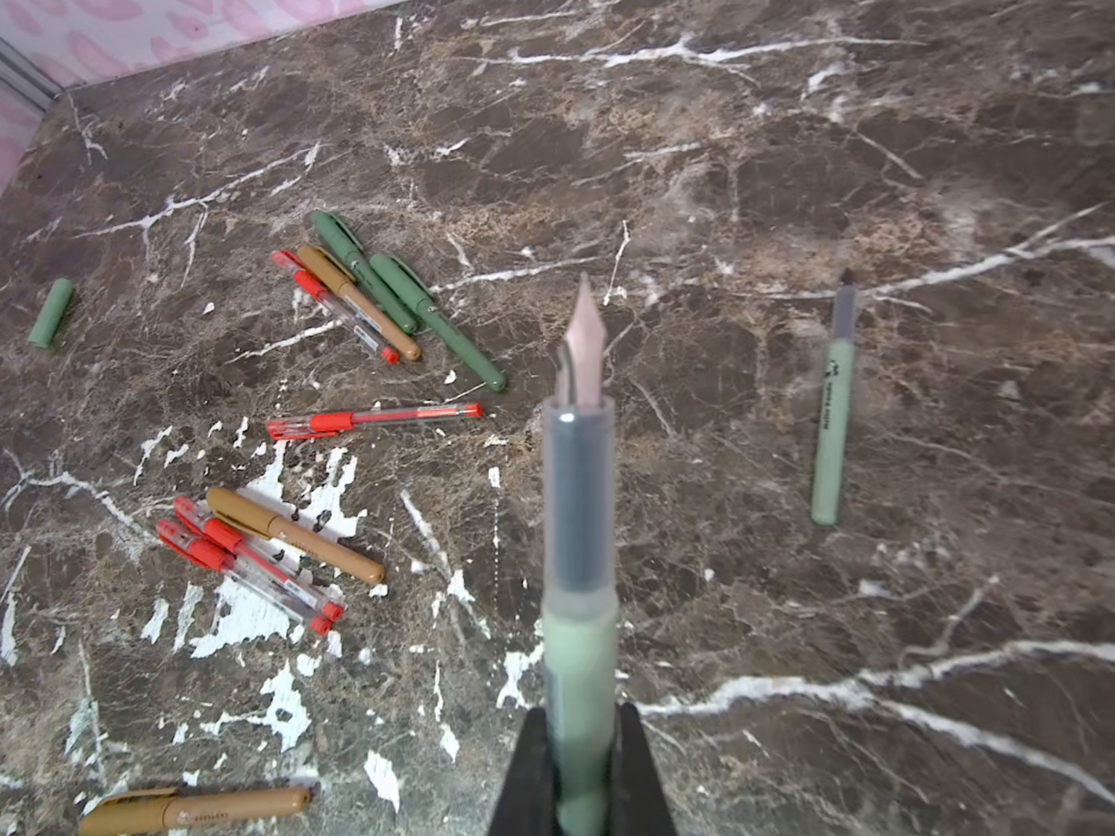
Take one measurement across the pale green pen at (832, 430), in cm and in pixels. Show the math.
Physical size ≈ 12.2 cm
Endpoints: (824, 525), (848, 270)
Size in pixels = √((848 − 824)² + (525 − 270)²) = 256 px
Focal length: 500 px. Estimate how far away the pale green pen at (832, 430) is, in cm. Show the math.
Depth = focal length × physical size ÷ size in pixels = 500 × 12.2 ÷ 256 = 23.8 cm
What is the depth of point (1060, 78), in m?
0.266
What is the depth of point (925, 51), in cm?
29.3
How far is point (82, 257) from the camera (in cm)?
46.3
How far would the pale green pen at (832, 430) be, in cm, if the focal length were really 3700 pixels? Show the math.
Depth = focal length × physical size ÷ size in pixels = 3700 × 12.2 ÷ 256 = 176.3 cm
